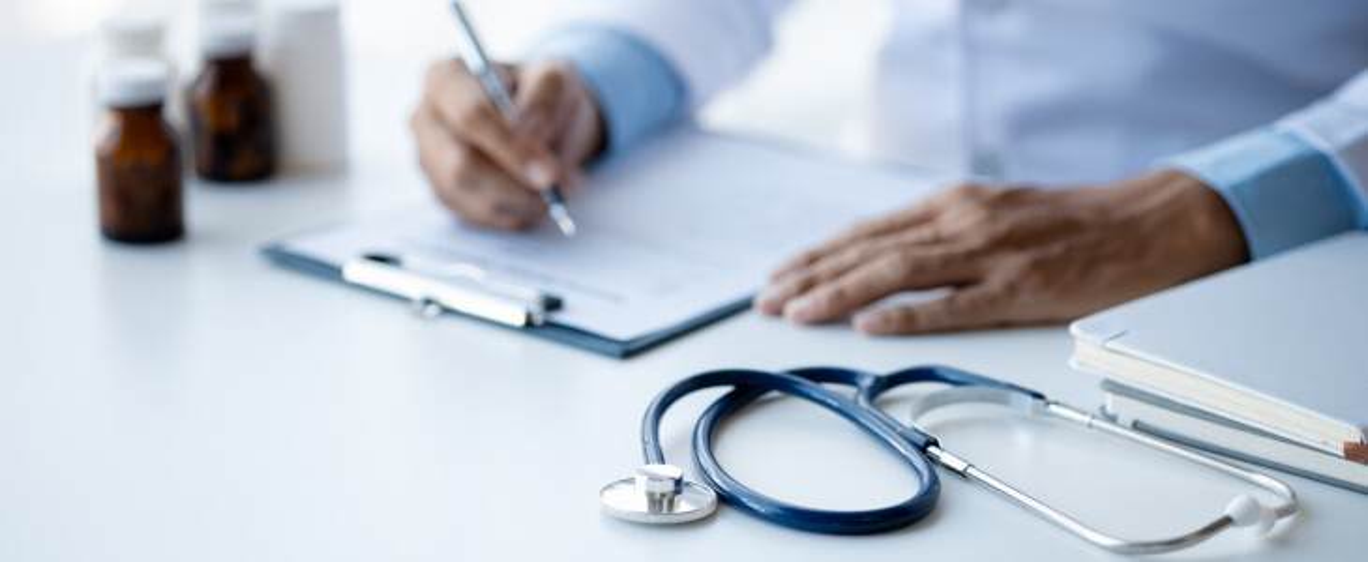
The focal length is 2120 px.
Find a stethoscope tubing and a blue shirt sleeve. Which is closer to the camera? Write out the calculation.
Stethoscope tubing: at (829, 401), depth ≈ 103.9 cm
Blue shirt sleeve: at (1275, 188), depth ≈ 121.3 cm
Depths: 103.9 < 121.3
Closer to the camera: stethoscope tubing
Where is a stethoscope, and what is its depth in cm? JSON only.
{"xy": [904, 441], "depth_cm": 100.2}
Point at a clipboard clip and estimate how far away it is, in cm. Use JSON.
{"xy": [448, 293], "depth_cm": 119.0}
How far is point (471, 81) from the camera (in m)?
1.375
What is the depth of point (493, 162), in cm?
136.1
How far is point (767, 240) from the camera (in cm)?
131.9
